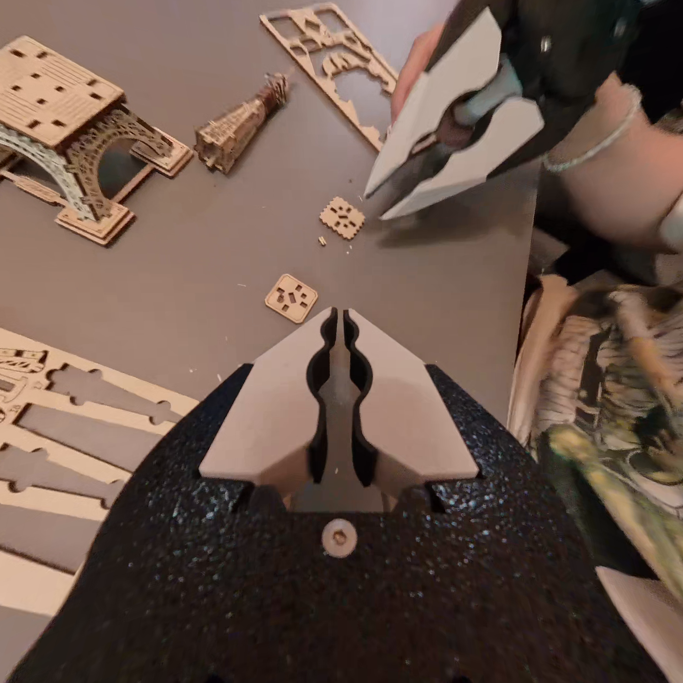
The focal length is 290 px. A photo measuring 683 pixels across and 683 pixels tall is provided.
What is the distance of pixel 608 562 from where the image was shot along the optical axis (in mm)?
205

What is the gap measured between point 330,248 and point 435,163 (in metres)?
0.143

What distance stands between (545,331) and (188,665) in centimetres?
33.5

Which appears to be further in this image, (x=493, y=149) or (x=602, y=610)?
(x=493, y=149)

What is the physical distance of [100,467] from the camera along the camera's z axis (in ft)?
0.413

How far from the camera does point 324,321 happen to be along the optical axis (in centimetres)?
12.1

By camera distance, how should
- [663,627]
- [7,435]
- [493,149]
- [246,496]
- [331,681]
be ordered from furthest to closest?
[663,627] > [493,149] > [7,435] > [246,496] > [331,681]

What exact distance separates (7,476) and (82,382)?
4.3 cm

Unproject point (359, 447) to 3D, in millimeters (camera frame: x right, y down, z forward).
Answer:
(5, 27, 73)

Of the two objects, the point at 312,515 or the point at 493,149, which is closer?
the point at 312,515

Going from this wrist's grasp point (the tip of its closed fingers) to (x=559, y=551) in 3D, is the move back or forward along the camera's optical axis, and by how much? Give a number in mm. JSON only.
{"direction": "back", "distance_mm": 101}

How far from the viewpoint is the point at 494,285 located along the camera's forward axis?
0.238 m

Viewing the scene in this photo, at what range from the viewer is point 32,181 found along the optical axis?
0.488 feet

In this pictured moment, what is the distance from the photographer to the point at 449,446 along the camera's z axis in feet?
0.231

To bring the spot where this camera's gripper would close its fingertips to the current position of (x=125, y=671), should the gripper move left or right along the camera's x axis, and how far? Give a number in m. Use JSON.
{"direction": "left", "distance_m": 0.028}

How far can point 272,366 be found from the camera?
0.096 metres

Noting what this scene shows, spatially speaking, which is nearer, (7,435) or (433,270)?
(7,435)

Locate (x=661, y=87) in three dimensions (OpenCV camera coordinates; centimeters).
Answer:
(56.0, -44.4, 50.1)

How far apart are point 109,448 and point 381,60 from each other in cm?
37.3

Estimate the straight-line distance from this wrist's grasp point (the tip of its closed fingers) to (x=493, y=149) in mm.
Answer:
131

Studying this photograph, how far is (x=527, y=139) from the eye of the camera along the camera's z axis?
166mm

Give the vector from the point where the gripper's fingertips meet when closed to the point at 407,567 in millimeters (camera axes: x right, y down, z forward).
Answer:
(11, 51, -106)

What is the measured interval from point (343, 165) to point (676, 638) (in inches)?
15.52

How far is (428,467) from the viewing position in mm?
66

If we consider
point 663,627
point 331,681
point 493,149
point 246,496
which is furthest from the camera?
point 663,627

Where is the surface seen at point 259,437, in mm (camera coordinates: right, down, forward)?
(-21, 24, 72)

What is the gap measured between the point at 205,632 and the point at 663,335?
31.4cm
